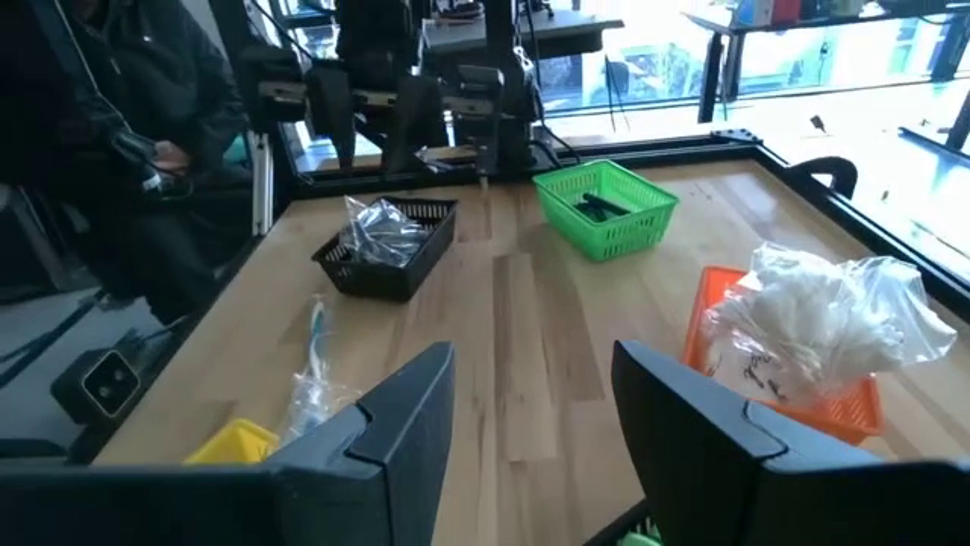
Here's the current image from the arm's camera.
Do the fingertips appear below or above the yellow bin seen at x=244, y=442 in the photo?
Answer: The fingertips appear above the yellow bin seen at x=244, y=442 in the photo.
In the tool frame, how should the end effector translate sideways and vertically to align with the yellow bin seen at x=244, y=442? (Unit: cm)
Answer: The gripper should go 17.3 centimetres to the left and 15.9 centimetres down.
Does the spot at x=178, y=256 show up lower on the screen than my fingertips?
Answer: No.
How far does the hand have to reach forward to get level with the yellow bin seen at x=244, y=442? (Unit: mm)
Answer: Around 160 millimetres forward.
